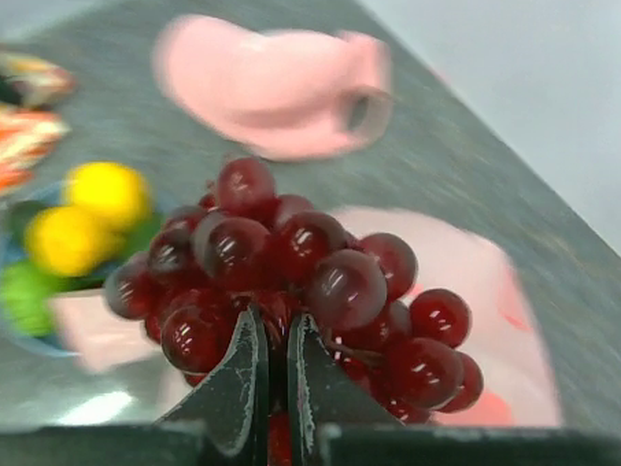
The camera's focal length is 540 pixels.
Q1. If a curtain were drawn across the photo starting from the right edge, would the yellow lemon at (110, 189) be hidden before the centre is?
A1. No.

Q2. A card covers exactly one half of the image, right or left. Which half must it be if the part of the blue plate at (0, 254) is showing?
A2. Right.

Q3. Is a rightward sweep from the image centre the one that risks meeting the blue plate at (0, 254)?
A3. No.

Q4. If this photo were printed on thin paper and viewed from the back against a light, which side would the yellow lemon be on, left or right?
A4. Right.

